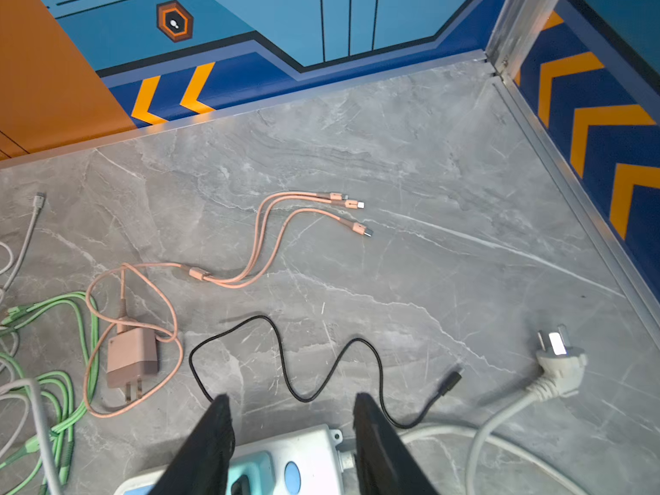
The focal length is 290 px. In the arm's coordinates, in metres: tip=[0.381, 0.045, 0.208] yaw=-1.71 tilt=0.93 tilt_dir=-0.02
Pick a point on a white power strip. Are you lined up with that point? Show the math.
White power strip: pixel (306, 448)
Where the gripper would land if lowered straight down: (326, 403)
Gap right in the image ≈ -0.016 m
Gap up in the image ≈ -0.031 m
Image right, in the arm's axes = (cos(yaw), sin(yaw)) = (cos(-1.71), sin(-1.71)) = (-0.139, -0.990)
Image up, in the arm's axes = (-sin(yaw), cos(yaw)) = (0.990, -0.139)
Move = gap right · image right + gap up · image up = -0.016 · (-0.139, -0.990) + (-0.031) · (0.990, -0.139) = (-0.028, 0.020) m
New position = tip + move = (0.381, 0.045) + (-0.028, 0.020) = (0.353, 0.065) m
Distance to move = √((-0.028)² + 0.020²) = 0.034 m
Lined up (within 0.02 m)? 0.034 ≥ 0.02, so no
